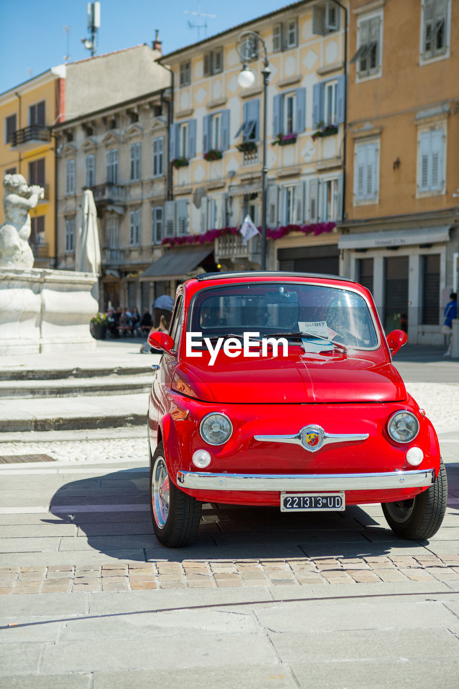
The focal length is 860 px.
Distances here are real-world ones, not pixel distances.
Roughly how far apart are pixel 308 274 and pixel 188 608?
2.91m

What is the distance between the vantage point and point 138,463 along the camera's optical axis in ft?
28.1

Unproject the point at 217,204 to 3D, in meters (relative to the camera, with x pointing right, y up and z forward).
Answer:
(-0.56, 6.68, 40.94)

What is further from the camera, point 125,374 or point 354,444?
point 125,374

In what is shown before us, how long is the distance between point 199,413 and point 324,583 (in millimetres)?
1180

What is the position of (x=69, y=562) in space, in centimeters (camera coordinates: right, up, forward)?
(-94, -128, 502)

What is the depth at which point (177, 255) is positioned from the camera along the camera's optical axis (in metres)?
42.9

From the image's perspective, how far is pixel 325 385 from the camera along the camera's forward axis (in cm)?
517

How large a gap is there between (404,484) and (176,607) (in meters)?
1.60

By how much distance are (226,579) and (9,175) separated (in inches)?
545

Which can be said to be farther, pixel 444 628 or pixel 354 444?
pixel 354 444

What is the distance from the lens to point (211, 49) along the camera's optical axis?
40750 mm

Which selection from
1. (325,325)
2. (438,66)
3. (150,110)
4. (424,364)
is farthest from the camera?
(150,110)

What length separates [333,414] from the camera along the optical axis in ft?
16.5

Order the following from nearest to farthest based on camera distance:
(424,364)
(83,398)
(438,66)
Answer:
1. (83,398)
2. (424,364)
3. (438,66)

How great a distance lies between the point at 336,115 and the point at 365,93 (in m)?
1.81

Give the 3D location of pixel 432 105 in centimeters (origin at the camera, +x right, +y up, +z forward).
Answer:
(720, 847, 3041)

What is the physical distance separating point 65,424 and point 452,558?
19.7 feet

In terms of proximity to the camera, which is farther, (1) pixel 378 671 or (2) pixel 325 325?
(2) pixel 325 325

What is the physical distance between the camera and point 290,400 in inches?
199

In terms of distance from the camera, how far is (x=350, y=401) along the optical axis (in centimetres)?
511

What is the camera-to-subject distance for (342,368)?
546 cm

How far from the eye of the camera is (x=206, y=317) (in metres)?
6.11
